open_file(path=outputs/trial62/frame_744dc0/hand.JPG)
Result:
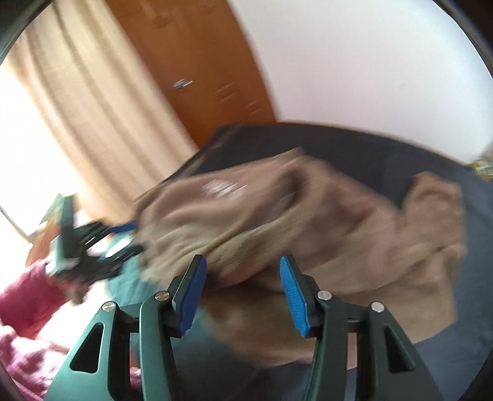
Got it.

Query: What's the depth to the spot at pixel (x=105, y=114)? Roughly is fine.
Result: 26 in
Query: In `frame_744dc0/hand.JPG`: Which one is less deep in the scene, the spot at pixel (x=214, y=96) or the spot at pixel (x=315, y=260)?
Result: the spot at pixel (x=315, y=260)
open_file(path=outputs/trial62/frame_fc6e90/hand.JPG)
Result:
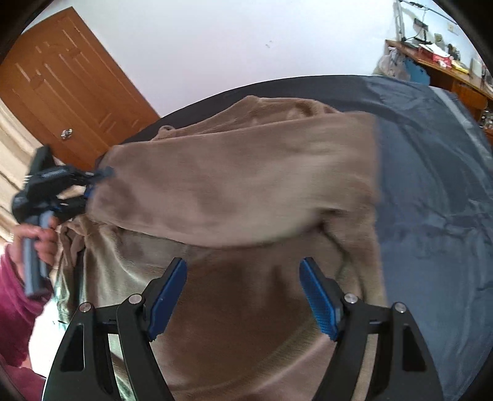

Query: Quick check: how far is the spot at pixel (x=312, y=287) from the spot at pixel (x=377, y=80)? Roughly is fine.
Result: 17 in
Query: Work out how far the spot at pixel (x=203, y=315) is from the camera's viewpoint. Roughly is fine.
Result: 7 in
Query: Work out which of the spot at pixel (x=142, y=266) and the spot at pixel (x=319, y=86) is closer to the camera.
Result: the spot at pixel (x=142, y=266)
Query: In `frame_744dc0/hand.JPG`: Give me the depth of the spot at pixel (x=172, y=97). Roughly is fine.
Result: 37 in
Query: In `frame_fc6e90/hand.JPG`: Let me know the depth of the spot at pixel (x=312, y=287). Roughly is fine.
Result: 4 in
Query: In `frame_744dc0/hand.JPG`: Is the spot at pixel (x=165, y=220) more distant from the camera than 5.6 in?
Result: yes
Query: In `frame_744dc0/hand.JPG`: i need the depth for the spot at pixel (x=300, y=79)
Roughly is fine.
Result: 43 in
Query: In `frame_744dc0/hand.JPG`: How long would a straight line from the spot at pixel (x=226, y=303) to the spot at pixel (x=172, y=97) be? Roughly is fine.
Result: 45 in
